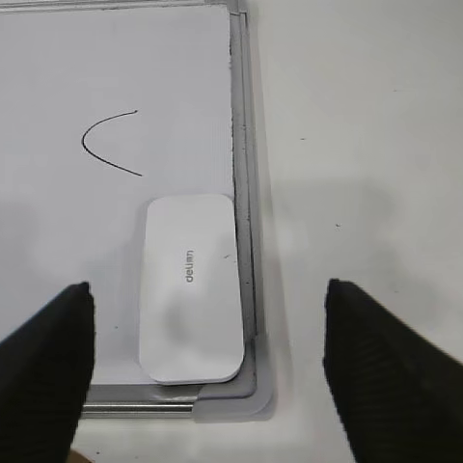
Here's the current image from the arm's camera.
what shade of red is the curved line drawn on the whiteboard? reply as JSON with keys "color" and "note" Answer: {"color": "black", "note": "the curved line isn't red, it's black"}
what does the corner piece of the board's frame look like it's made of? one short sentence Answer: The corner piece looks like grey plastic.
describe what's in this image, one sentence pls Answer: A small whiteboard with a curved black pen mark and a white rounded block labelled "deli" lies on a pale surface, with two dark gripper fingers at the bottom edges.
To pick up the white eraser at (189,288), how wide is it across, in inches? Answer: 2.3 in
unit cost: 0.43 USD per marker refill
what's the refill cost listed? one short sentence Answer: The listed cost is 0.43 USD per marker refill.
Please tell me the depth of the white eraser at (189,288) as seen from the camera. (Unit: inches) Answer: 11.0 in
